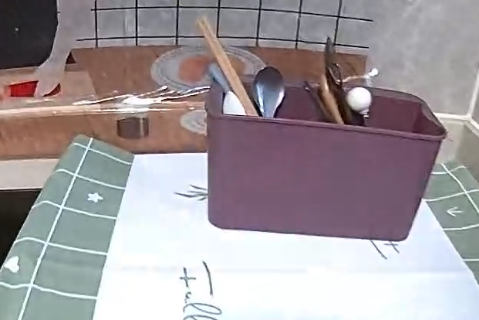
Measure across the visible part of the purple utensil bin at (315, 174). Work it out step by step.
Actual size ≈ 18.1 cm
Opposite edges: (206, 151), (433, 169)
Apparent size = √((433 - 206)² + (169 - 151)²) = 228 px
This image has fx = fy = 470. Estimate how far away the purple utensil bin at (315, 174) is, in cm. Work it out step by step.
Distance from the camera = focal length × actual size / apparent size = 470 × 18.1 / 228 = 37.3 cm
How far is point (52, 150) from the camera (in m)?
0.477
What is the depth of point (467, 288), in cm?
35.6
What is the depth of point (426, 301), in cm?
34.3
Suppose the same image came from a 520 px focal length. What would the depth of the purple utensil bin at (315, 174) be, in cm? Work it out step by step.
Distance from the camera = focal length × actual size / apparent size = 520 × 18.1 / 228 = 41.3 cm
